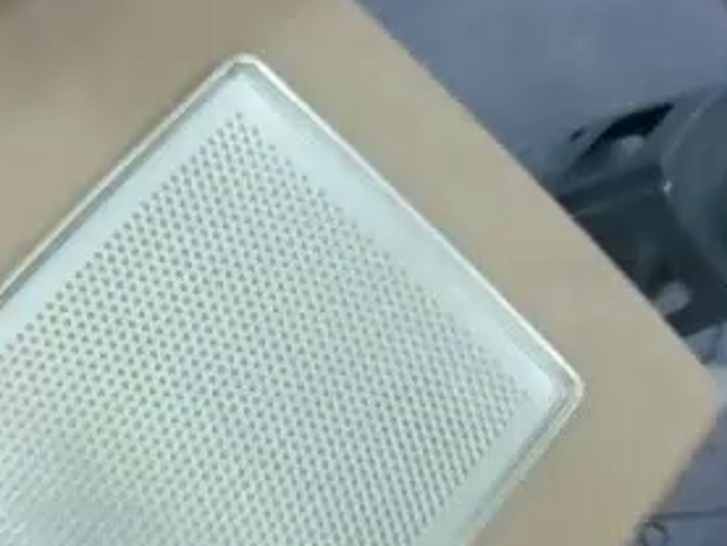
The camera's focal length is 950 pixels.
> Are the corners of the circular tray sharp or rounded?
The tray is not circular; it has straight sides that meet at rounded corners.
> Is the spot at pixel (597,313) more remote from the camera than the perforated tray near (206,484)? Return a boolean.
True
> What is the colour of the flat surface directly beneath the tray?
The surface directly beneath the tray is tan.
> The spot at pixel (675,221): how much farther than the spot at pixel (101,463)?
Approximately 708 mm.
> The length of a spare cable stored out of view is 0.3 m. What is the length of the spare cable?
The spare cable is 0.3 m long.
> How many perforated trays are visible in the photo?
There is one perforated tray visible.
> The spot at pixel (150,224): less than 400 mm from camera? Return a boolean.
False
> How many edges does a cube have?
Twelve edges
